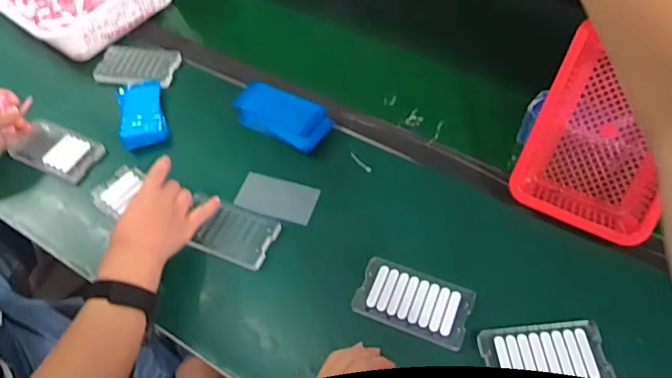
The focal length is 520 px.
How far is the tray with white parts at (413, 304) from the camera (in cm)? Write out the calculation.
Edge pixels: (355, 292), (465, 333)
True size: about 13.2 cm
Size in pixels = sqrt((465 - 355)^2 + (333 - 292)^2) = 117 px
Depth = focal length * true size / size in pixels = 520 * 13.2 / 117 = 58.7 cm
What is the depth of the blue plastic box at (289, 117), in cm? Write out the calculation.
Edge pixels: (238, 95), (326, 135)
True size: about 13.6 cm
Size in pixels = sqrt((326 - 238)^2 + (135 - 95)^2) = 97 px
Depth = focal length * true size / size in pixels = 520 * 13.6 / 97 = 72.9 cm
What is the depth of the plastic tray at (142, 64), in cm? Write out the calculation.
Edge pixels: (97, 63), (177, 70)
True size: about 12.6 cm
Size in pixels = sqrt((177 - 97)^2 + (70 - 63)^2) = 80 px
Depth = focal length * true size / size in pixels = 520 * 12.6 / 80 = 81.9 cm
